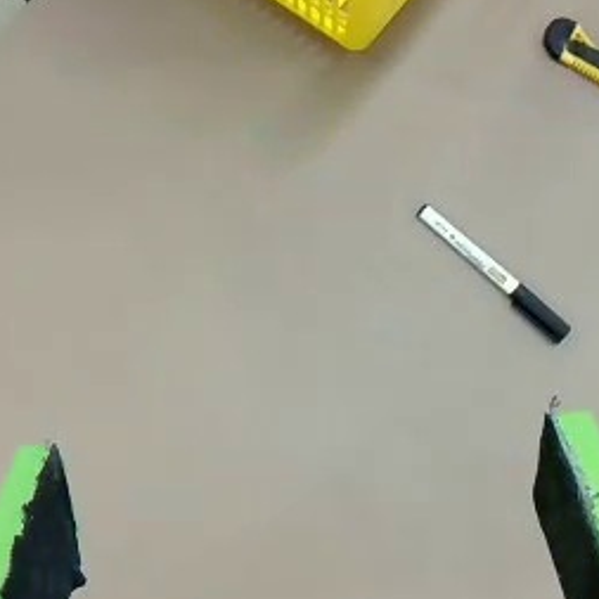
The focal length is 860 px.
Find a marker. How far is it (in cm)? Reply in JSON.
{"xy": [488, 273], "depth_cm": 58.1}
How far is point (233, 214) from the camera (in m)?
0.602
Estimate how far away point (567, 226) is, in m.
0.599
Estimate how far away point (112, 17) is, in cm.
65.0
